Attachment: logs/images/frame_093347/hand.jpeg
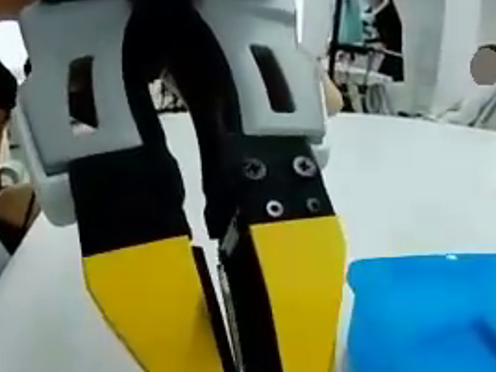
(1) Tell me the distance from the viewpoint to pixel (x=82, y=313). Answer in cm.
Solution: about 23.1 cm
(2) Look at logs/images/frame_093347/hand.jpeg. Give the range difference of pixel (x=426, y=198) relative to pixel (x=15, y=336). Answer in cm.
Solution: about 20.9 cm
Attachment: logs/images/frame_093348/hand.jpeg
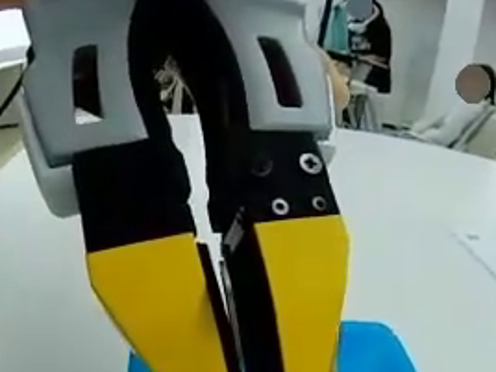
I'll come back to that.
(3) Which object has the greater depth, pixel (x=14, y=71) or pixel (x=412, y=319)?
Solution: pixel (x=14, y=71)
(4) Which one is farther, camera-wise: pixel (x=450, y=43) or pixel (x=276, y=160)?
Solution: pixel (x=450, y=43)
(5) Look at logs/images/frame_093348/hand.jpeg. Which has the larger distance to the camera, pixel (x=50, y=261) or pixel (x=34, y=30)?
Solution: pixel (x=50, y=261)
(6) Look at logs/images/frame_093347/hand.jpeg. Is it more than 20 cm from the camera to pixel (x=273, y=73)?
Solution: no
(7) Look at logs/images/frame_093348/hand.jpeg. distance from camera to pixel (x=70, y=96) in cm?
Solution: about 8.2 cm
